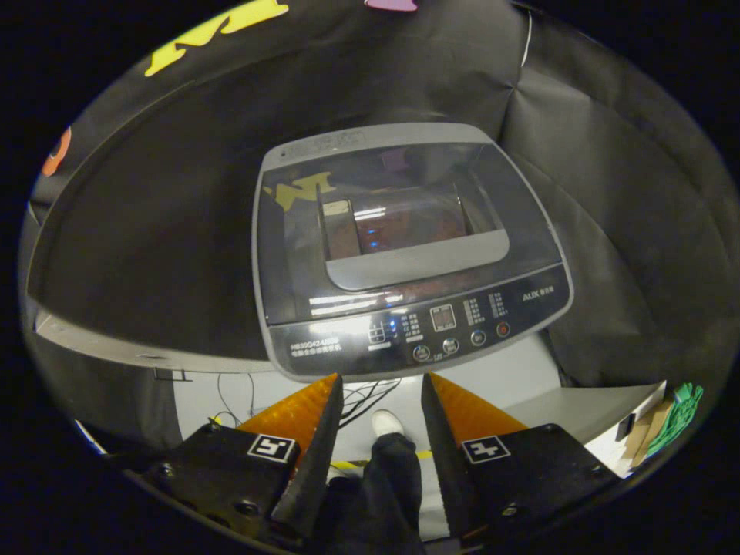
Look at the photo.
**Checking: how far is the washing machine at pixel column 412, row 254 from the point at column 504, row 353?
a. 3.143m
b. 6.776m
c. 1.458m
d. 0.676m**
d

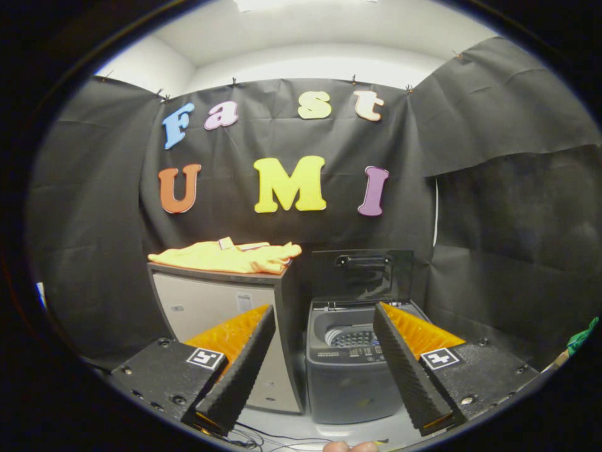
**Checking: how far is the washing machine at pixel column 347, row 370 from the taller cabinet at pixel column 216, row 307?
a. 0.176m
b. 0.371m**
b

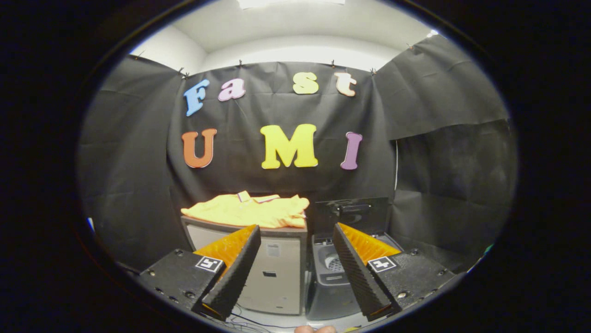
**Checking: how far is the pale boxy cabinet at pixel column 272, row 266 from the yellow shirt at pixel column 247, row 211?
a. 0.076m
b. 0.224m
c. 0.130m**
b

